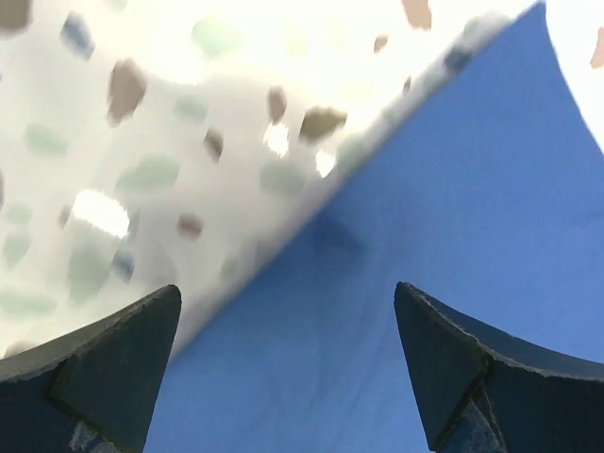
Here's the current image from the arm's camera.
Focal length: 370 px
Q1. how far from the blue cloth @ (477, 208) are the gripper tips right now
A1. 0.099 metres.

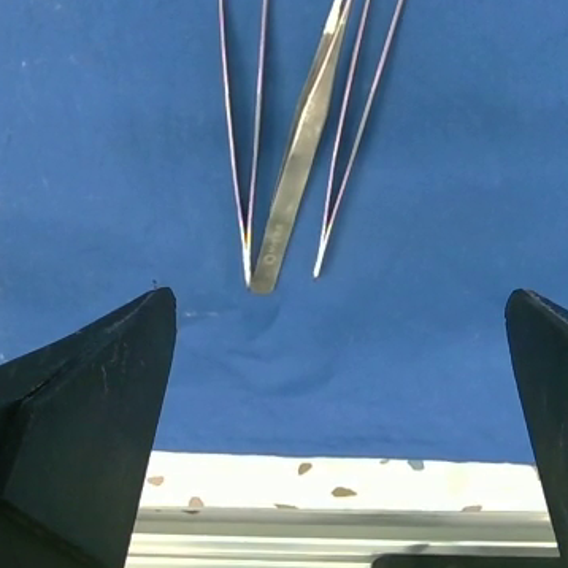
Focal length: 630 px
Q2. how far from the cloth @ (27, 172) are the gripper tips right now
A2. 0.158 metres.

